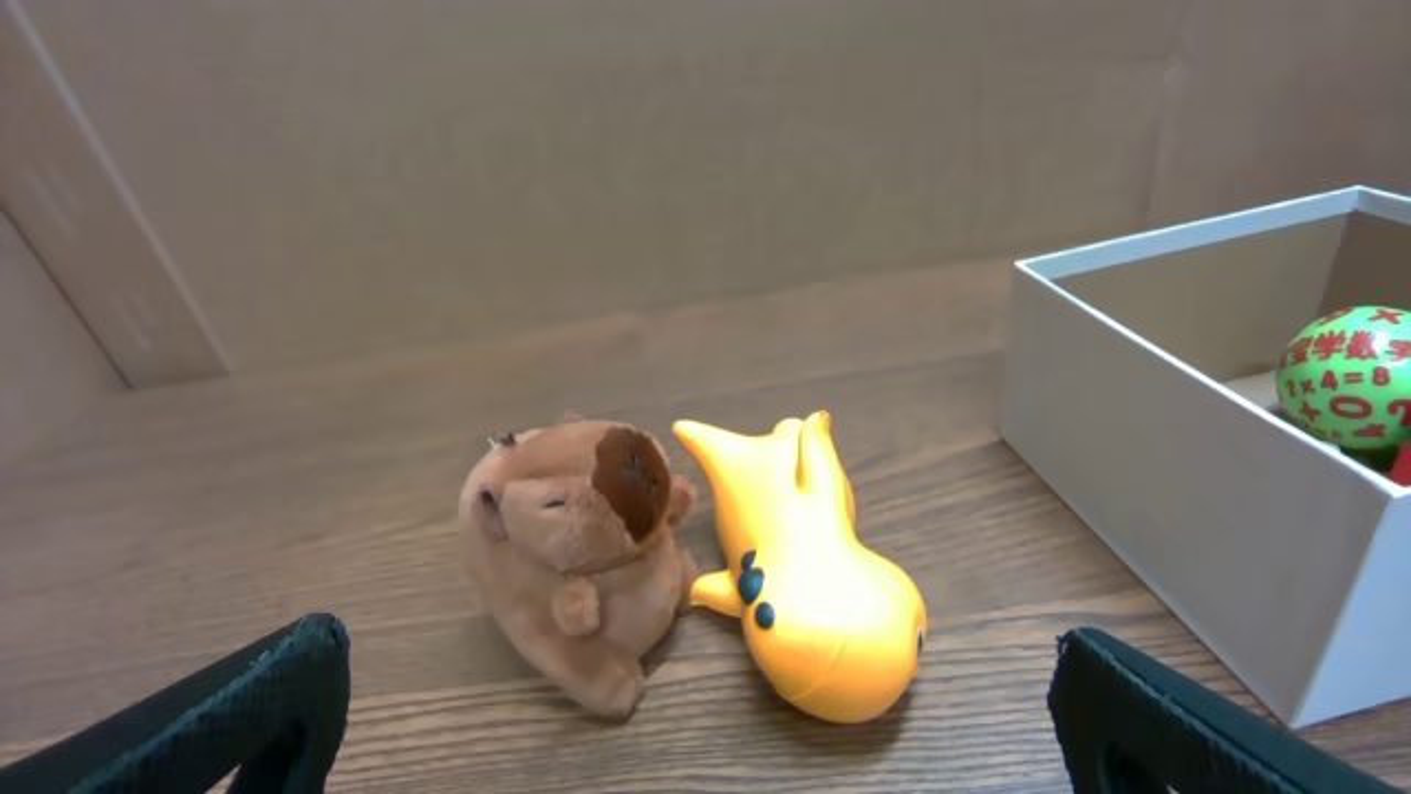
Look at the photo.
<question>In a NumPy image array indexed as img[row, col] with row 0 at the top, is the row index of the brown plush animal larger than that of the green numbered ball?
1) yes 2) no</question>
<answer>1</answer>
<question>If a pointer landed on the yellow toy when it was meant for the brown plush animal, which direction would correct it, left or right?
1) left 2) right</question>
<answer>1</answer>
<question>If the picture were mirrored top-to-bottom, would the green numbered ball then sit nearer the bottom edge than the brown plush animal?
1) yes 2) no</question>
<answer>1</answer>
<question>If the hand sits mid-frame, which side of it, left or right, has more room to spare because of the green numbered ball?
1) left 2) right</question>
<answer>1</answer>
<question>Which of the image's two halves, right or left, should you print if you want the green numbered ball out of the print?
1) left 2) right</question>
<answer>1</answer>
